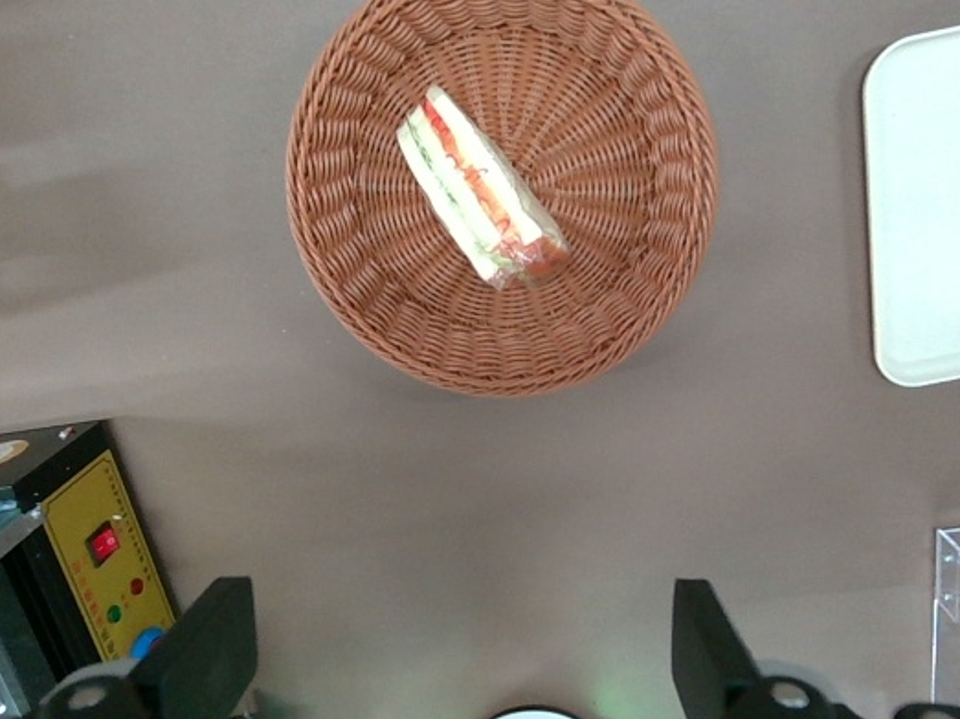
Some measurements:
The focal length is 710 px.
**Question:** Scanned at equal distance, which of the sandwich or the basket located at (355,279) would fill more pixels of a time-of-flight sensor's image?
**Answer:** the basket

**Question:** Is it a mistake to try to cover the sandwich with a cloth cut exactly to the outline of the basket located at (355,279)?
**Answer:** no

